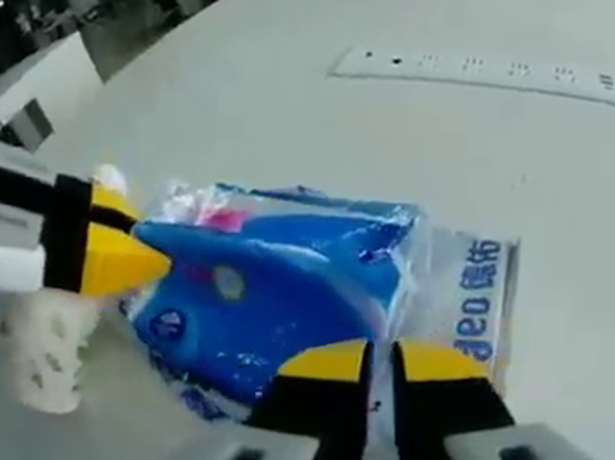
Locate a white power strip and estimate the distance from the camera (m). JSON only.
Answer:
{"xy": [499, 77], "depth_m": 0.256}

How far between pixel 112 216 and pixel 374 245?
0.436 feet

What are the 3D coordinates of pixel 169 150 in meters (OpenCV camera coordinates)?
(-0.130, -0.069, 0.316)

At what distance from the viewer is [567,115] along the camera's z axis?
0.208 metres

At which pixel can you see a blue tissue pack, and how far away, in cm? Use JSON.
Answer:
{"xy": [264, 290], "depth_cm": 16.1}

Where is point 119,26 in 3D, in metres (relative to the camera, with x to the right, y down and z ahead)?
(-2.669, -2.529, 3.845)

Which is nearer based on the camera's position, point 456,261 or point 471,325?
point 471,325

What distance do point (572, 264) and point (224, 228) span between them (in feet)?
0.605

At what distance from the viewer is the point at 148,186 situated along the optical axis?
28.8 cm

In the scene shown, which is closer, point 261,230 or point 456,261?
point 456,261

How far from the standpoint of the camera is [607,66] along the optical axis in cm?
22.9

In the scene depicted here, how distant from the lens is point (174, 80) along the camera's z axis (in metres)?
0.426

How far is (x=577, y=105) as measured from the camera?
8.33 inches

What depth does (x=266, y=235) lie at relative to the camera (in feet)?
0.606

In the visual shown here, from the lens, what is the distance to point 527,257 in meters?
0.160

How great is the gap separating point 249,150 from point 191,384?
0.592 ft

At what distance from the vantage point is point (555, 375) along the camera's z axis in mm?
122

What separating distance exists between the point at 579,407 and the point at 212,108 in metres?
0.368

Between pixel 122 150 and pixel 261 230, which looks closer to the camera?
pixel 261 230
